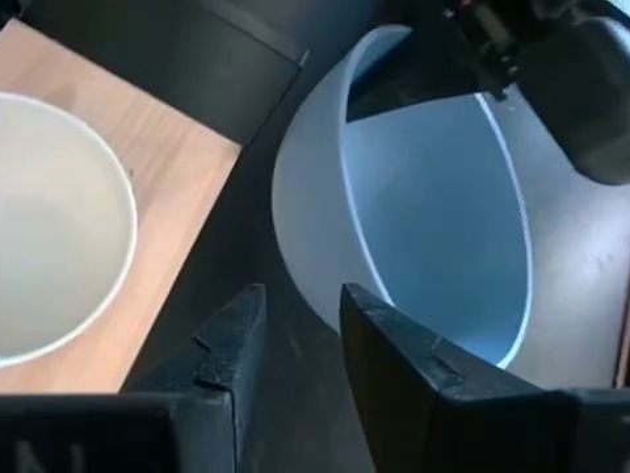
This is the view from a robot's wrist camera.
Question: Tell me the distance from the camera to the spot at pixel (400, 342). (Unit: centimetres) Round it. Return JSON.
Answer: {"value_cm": 8}

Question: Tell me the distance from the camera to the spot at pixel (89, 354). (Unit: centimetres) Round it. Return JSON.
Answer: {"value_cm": 28}

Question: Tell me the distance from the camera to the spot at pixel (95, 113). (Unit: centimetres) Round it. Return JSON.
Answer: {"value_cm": 31}

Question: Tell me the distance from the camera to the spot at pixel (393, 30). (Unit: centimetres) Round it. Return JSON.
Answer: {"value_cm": 19}

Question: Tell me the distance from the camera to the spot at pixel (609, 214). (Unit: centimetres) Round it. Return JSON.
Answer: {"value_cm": 55}

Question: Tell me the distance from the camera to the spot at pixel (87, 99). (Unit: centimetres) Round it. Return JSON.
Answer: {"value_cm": 30}

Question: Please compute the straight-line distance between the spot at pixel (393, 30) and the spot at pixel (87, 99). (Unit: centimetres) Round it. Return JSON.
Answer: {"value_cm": 23}

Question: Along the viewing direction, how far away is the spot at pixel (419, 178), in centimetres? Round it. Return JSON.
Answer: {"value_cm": 26}

